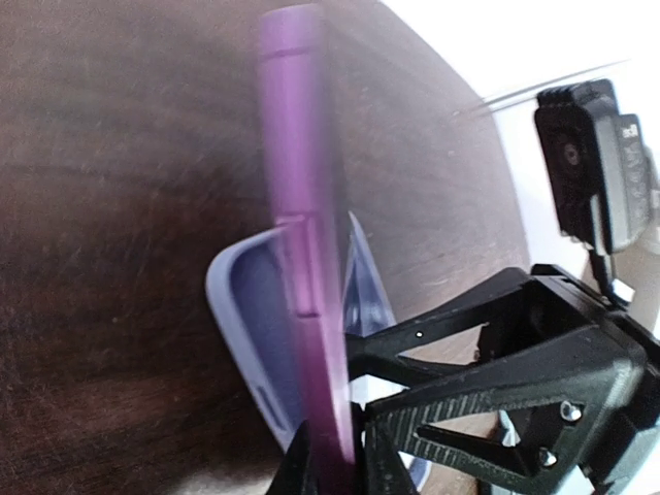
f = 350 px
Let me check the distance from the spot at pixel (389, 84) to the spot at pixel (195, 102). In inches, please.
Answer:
6.8 in
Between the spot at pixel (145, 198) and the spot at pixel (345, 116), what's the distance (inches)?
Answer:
5.0 in
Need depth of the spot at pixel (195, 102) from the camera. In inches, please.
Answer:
4.3 in
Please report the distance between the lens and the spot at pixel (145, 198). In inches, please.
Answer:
3.6 in
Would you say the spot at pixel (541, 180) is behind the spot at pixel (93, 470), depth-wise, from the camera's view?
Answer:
yep
